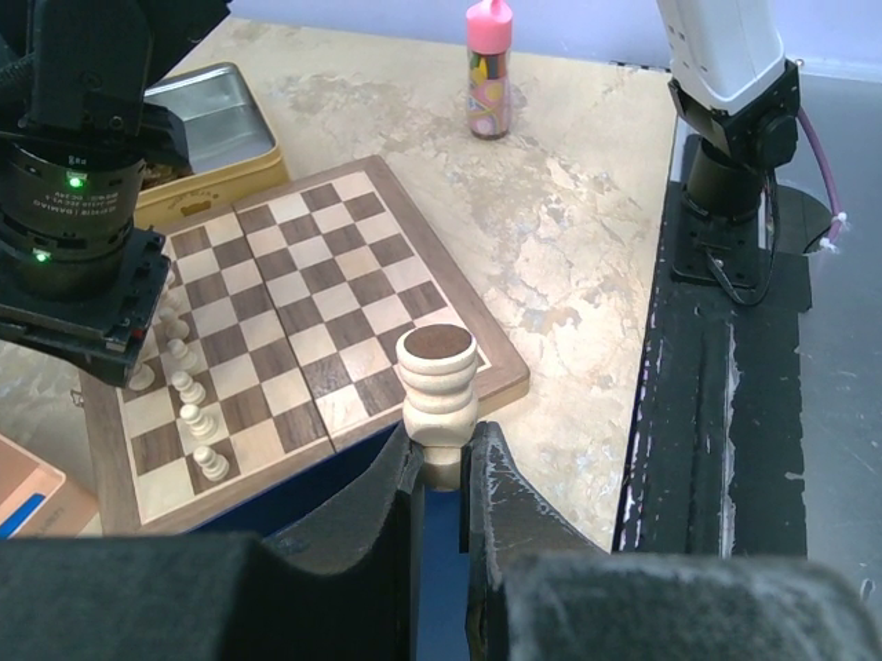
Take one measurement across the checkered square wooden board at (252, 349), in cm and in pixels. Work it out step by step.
Actual size ≈ 28.2 cm
Opposite edges: (87, 413), (457, 270)
Size in pixels = sqrt((457 - 87)^2 + (413 - 270)^2) = 397 px
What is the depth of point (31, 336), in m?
0.301
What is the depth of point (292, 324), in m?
0.445
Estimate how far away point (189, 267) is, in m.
0.482
